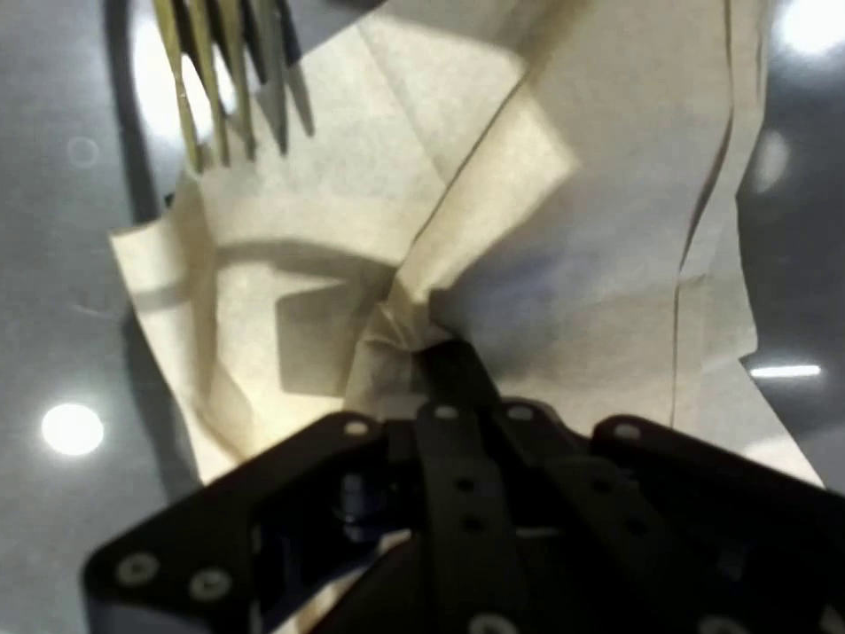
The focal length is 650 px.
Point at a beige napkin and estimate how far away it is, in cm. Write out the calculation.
Location: (495, 209)
Edge pixels: (117, 257), (732, 198)
Apparent span = √((732 - 117)² + (257 - 198)²) = 618 px
True span ≈ 14.8 cm
Depth = focal length × true span / apparent span = 650 × 14.8 / 618 = 15.6 cm
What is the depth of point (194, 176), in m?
0.151
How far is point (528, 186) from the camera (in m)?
0.147
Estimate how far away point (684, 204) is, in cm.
15.3
